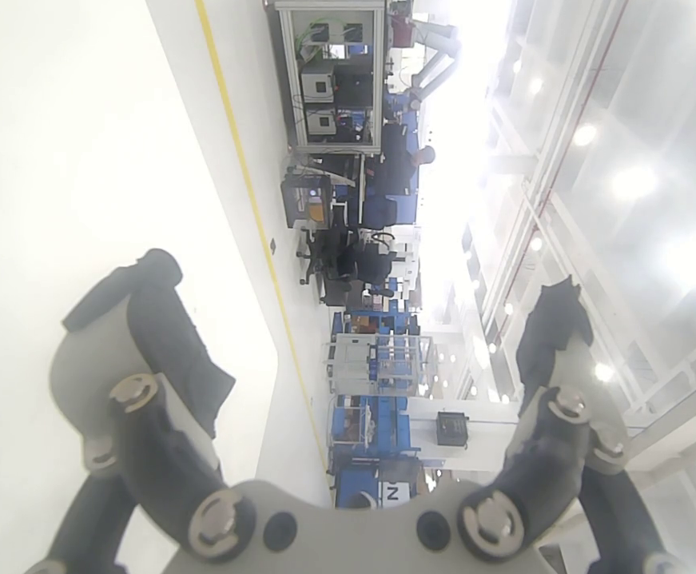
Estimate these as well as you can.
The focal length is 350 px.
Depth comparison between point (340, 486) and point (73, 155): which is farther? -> Point (340, 486)
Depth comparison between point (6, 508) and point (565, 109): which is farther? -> Point (565, 109)
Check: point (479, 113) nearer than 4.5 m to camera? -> No
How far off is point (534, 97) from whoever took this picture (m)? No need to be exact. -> ~5.9 m
